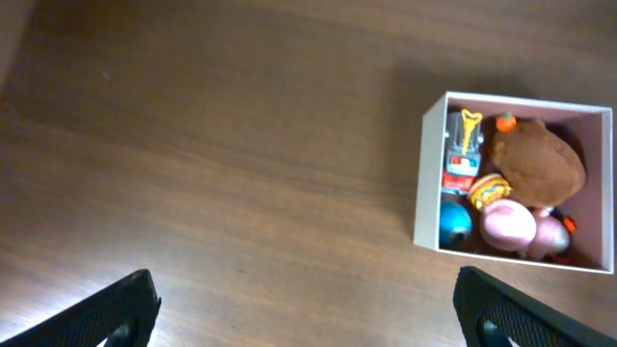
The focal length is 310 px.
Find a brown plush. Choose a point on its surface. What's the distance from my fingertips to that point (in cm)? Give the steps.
Where the fingertips would meet: at (306, 285), depth ≈ 9.5 cm
Brown plush: at (536, 160), depth ≈ 37.4 cm
Forward = object depth - fingertip depth = 37.4 - 9.5 = 27.9 cm
Right of the fingertips ≈ 27.5 cm
Down from the fingertips ≈ -5.0 cm
Distance = √(forward² + right² + down²) = √(27.9² + 27.5² + (-5.0)²) = 39.5 cm
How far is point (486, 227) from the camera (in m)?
0.407
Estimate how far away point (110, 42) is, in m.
0.509
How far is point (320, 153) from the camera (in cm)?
46.7
